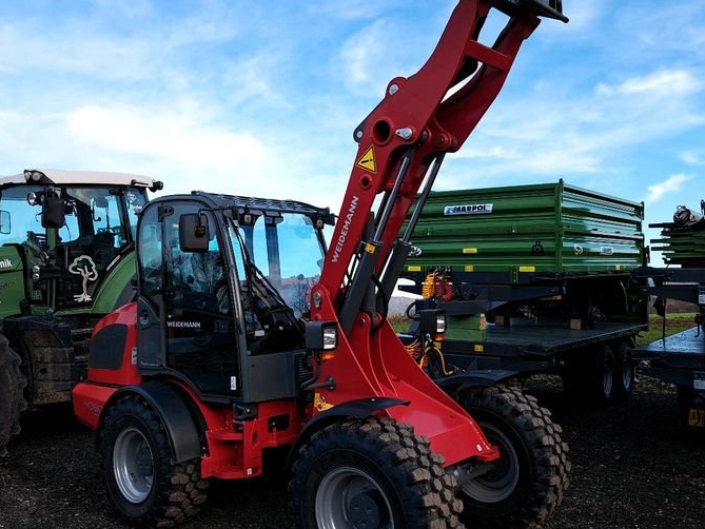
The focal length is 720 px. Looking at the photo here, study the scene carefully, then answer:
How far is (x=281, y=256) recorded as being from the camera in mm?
4993

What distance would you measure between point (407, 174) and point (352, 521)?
2.00 meters

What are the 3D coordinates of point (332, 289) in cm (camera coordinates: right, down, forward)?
(-13, 15, 446)

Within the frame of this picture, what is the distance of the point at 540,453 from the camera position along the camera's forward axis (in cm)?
454

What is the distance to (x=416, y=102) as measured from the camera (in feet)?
13.7

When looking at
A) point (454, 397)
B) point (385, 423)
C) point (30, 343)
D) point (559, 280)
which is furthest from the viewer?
point (559, 280)

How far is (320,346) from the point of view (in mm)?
4253

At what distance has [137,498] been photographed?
4975mm

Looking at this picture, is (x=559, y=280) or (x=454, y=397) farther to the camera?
(x=559, y=280)

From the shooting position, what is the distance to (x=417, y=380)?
447 centimetres

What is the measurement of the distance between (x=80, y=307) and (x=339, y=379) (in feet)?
14.3

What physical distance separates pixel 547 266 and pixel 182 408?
16.3 ft

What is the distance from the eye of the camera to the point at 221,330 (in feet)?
15.3

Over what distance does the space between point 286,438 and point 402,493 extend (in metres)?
1.41

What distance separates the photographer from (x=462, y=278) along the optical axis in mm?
8662

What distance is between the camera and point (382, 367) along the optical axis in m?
4.46

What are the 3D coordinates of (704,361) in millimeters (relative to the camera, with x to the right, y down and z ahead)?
(2997, 831, 6280)

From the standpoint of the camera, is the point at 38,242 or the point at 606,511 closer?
the point at 606,511

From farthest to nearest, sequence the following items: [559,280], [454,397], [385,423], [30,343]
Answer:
[559,280]
[30,343]
[454,397]
[385,423]

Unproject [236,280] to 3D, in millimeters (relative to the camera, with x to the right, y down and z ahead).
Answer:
(-748, 105, 4588)

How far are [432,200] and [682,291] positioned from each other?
3.48m

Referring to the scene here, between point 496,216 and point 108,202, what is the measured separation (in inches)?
181

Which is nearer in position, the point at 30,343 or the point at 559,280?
the point at 30,343
